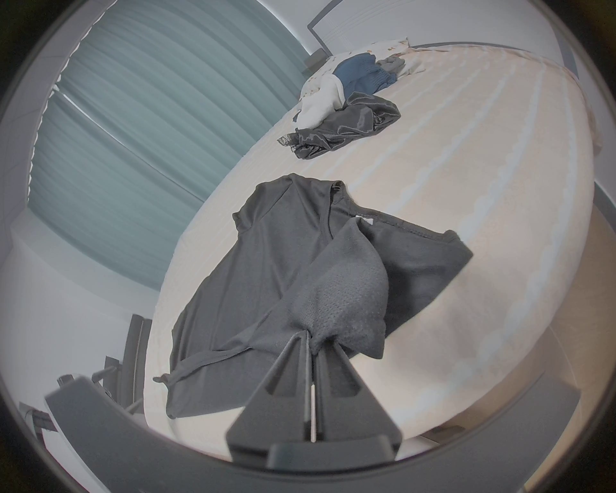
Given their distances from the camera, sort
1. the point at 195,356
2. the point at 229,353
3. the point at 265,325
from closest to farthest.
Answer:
1. the point at 265,325
2. the point at 229,353
3. the point at 195,356

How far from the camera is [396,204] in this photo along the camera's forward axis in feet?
0.56

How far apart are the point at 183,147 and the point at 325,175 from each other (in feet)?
5.25

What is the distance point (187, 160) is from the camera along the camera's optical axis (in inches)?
47.52

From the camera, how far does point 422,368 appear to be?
0.283 feet

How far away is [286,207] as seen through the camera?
0.29 meters

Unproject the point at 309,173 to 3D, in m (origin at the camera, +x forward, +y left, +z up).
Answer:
(0.319, -0.004, 0.146)

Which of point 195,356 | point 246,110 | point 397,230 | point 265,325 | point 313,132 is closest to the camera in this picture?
point 397,230

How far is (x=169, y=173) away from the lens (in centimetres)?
119.7

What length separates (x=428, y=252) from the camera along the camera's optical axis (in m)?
0.12

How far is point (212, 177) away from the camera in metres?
1.40

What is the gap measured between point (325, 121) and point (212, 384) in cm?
54.4

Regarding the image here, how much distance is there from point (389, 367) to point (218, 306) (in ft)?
0.97

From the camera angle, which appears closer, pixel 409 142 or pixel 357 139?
pixel 409 142

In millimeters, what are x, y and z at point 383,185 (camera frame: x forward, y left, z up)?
(193, -97, 77)

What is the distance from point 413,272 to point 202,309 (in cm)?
40.2

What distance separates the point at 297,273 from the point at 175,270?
0.95m

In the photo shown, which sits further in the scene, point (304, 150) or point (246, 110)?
point (246, 110)

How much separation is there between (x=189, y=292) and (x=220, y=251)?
0.643ft

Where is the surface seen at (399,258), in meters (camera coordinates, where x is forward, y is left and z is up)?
(0.128, -0.077, -0.010)

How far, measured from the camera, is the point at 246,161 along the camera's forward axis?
865 mm

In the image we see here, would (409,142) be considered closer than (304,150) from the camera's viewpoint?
Yes

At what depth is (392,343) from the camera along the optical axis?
0.11 metres
